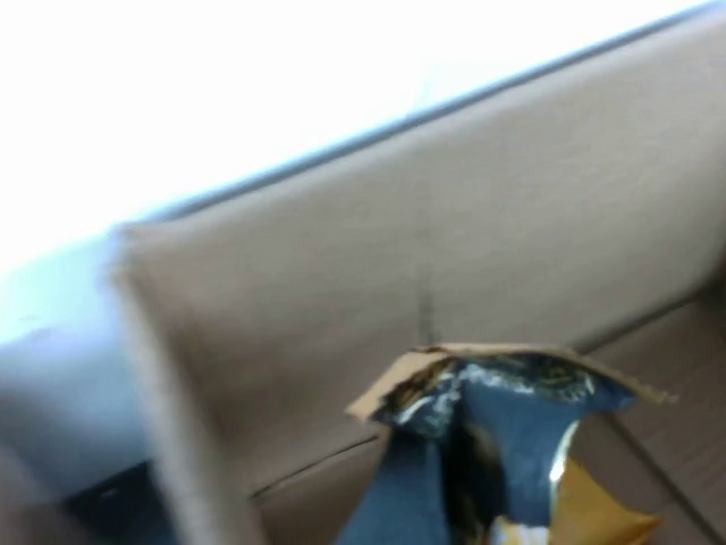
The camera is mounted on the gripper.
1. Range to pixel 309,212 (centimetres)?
Pixel 309,212 sits about 20 cm away.
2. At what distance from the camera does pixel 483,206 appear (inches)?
About 9 in from the camera.
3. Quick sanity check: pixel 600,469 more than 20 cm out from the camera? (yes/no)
Yes.
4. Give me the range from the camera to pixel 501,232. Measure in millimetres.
Its depth is about 254 mm.
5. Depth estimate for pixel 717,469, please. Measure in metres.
Somewhere near 0.33 m.
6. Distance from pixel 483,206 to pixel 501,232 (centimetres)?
Looks like 2 cm.
